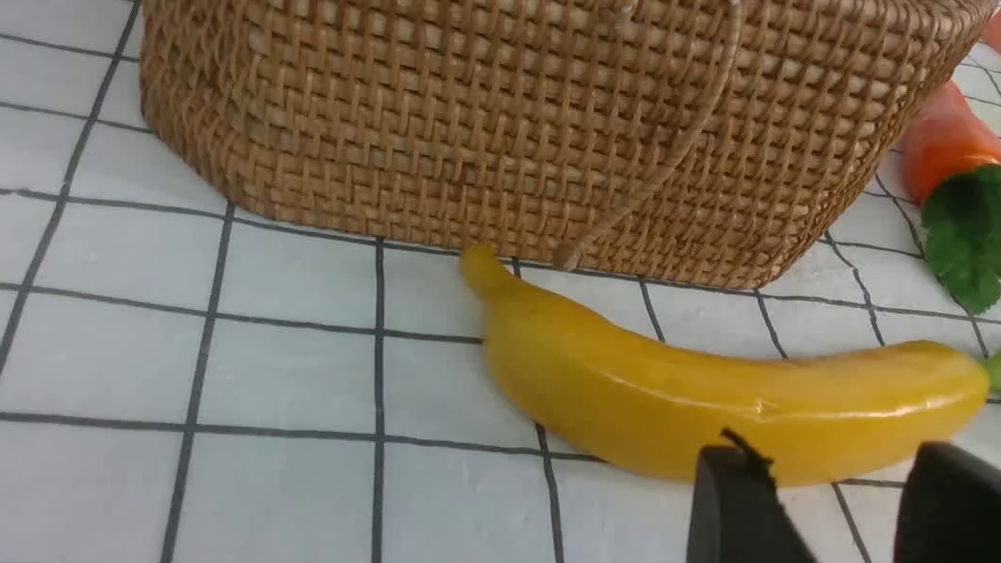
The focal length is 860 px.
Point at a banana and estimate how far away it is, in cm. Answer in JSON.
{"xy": [720, 403], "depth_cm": 22.8}
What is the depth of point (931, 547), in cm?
10.4
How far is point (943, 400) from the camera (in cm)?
26.0
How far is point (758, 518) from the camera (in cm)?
9.6
